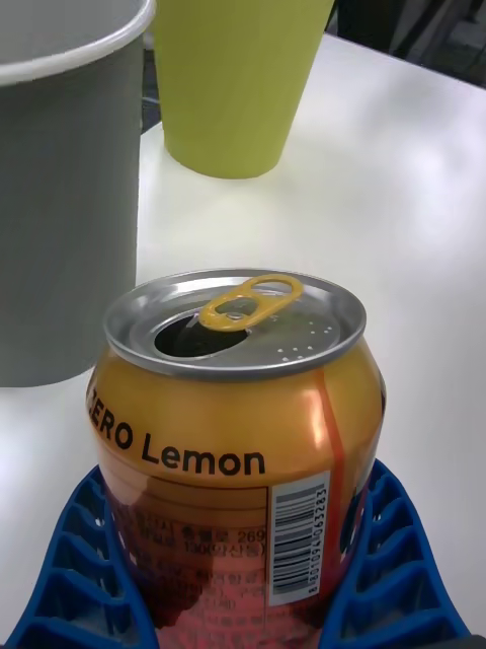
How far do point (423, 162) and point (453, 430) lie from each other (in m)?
0.429

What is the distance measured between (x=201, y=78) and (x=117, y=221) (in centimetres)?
23.6

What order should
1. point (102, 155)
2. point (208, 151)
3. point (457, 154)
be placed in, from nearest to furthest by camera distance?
1. point (102, 155)
2. point (208, 151)
3. point (457, 154)

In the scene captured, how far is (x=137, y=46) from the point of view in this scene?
7.56 inches

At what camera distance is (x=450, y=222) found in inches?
20.24

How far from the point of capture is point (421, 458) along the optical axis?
1.048 ft

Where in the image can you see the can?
(237, 426)

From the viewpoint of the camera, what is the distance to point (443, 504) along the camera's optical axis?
30.1 centimetres

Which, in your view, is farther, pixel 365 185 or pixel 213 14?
pixel 365 185

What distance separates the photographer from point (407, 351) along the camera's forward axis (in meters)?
0.381

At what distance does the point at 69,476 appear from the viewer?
276 millimetres

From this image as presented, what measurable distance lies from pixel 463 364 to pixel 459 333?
39 millimetres

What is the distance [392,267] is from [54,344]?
354 millimetres

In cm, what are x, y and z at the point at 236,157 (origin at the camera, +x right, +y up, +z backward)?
(-0.6, 20.1, -47.3)

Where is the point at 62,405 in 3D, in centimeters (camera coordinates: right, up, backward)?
(-13.8, -6.0, -30.5)

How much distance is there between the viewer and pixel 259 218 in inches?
18.24

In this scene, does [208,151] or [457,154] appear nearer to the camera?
[208,151]

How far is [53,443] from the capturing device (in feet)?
0.941
